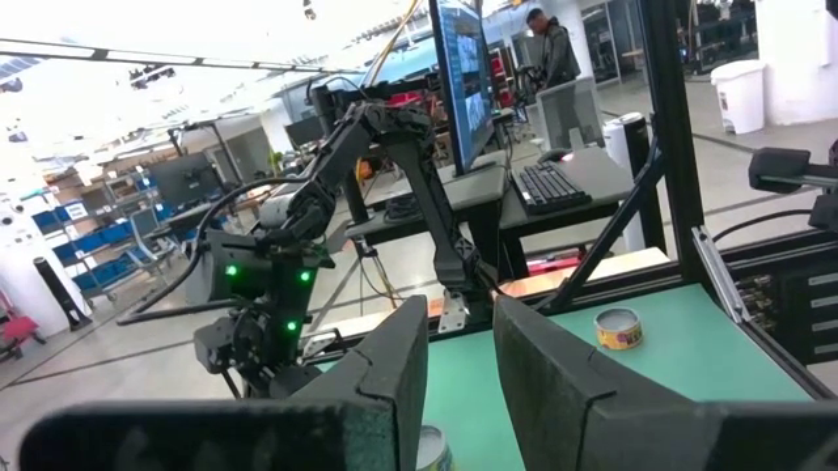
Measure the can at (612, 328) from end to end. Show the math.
Physical span ≈ 6.1 cm
Opposite edges: (596, 328), (640, 328)
Span in pixels = 640 - 596 = 44 px
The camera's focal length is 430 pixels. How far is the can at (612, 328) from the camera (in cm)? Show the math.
Depth = focal length · physical span / span in pixels = 430 · 6.1 / 44 = 59.6 cm
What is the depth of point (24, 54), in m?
2.818
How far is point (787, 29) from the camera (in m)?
3.474
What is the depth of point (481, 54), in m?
1.396
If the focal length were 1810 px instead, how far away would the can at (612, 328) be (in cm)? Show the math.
Depth = focal length · physical span / span in pixels = 1810 · 6.1 / 44 = 250.9 cm
